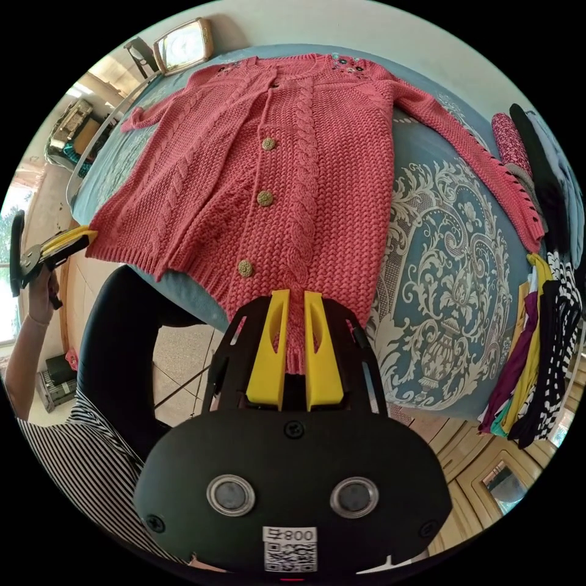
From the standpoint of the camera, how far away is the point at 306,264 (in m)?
0.161

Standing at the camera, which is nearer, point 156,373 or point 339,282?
point 339,282

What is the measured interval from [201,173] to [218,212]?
80 millimetres

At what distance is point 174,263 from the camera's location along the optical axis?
6.20 inches

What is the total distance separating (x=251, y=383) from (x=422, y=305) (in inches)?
7.61

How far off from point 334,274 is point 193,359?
0.871 meters

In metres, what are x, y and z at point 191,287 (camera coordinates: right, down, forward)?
(-0.125, -0.012, 0.185)

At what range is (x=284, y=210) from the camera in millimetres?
163

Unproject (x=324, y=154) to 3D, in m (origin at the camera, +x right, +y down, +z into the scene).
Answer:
(0.034, -0.165, 0.154)

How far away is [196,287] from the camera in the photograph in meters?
0.183

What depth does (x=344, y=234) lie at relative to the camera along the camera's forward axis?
0.527ft

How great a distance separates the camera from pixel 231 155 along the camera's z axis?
17.3 centimetres

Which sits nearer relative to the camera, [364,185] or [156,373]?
[364,185]

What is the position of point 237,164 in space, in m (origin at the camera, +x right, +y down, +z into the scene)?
(-0.074, -0.172, 0.175)

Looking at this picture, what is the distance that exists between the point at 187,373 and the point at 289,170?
38.96 inches

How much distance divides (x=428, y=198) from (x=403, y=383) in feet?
0.774

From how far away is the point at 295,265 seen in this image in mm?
159

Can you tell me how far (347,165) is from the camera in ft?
0.504

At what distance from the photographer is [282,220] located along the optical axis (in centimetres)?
16.1

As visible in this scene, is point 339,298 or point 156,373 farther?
point 156,373

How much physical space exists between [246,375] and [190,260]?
0.535ft
